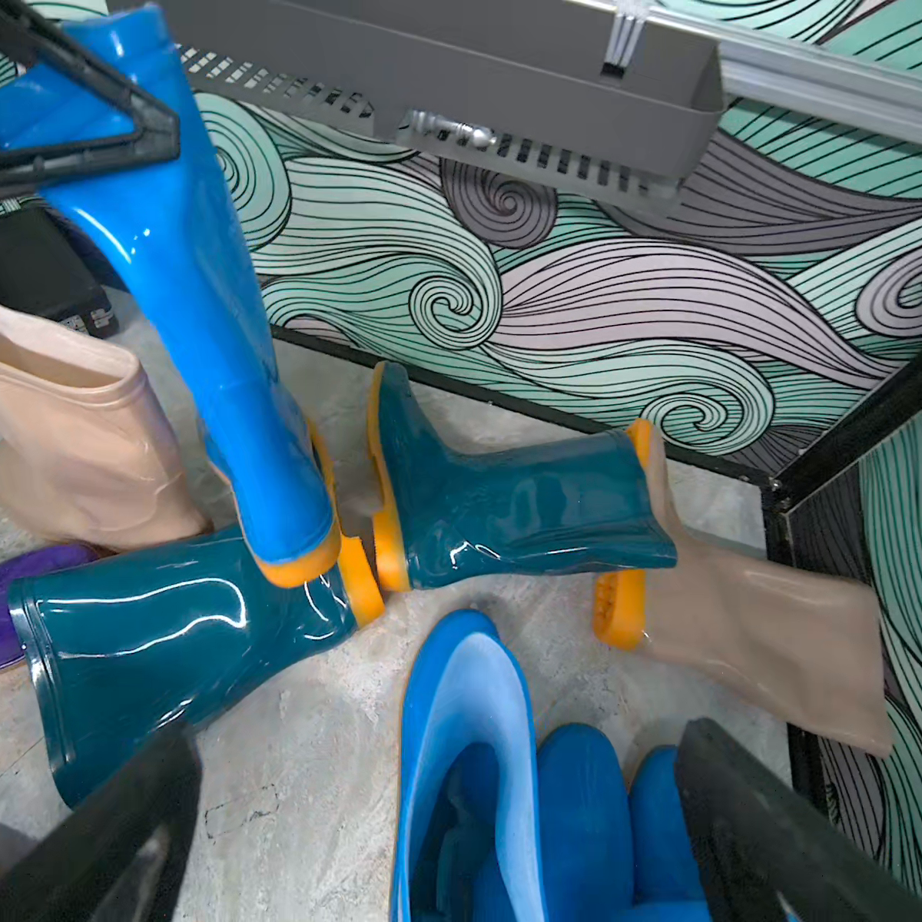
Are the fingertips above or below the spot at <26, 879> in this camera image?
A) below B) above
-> B)
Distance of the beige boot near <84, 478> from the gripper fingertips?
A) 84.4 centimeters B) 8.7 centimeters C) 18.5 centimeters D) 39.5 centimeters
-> D)
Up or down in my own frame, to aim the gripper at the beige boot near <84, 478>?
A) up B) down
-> B)
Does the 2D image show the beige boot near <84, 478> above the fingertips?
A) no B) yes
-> B)
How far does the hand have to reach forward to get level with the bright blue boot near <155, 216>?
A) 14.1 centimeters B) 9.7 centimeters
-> A)
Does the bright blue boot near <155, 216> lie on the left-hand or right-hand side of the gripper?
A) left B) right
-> A)
